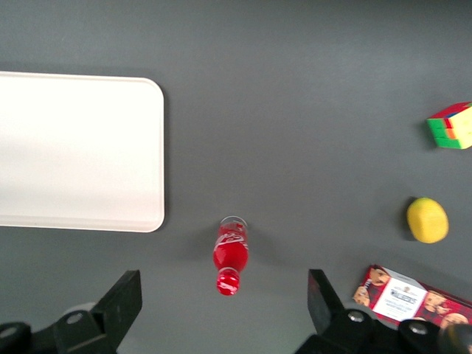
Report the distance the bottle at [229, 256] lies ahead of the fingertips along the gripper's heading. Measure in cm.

22.5cm

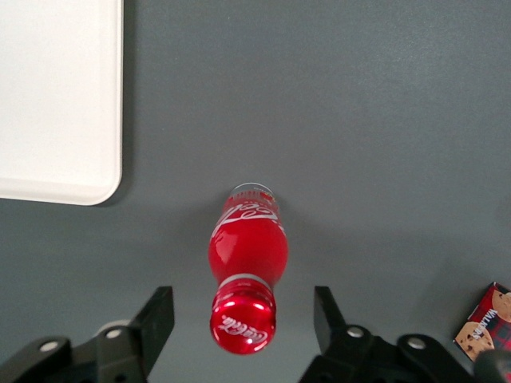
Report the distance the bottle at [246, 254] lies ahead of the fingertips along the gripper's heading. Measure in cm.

1.3cm

